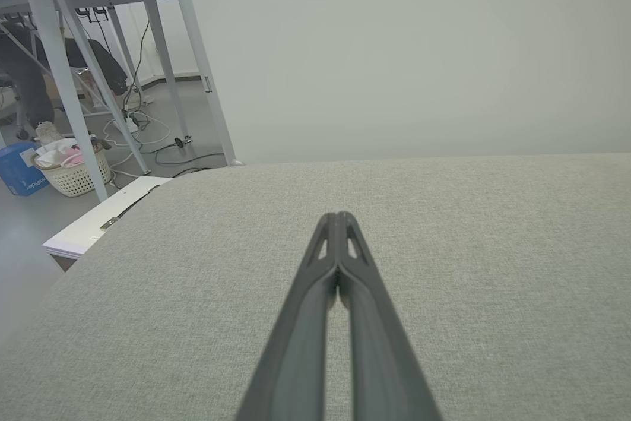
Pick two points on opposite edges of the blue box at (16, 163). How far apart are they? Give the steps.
Actual size: about 22.7 cm
Edge pixels: (8, 146), (31, 193)
Apparent size = sqrt((31 - 8)^2 + (193 - 146)^2) = 52 px
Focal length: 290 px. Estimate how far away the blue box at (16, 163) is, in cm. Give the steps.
Depth = focal length * actual size / apparent size = 290 * 22.7 / 52 = 126.6 cm
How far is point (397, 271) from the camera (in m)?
0.267
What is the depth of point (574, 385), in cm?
18.2
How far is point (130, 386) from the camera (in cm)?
21.0
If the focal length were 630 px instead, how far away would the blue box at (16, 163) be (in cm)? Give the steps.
Depth = focal length * actual size / apparent size = 630 * 22.7 / 52 = 275.0 cm
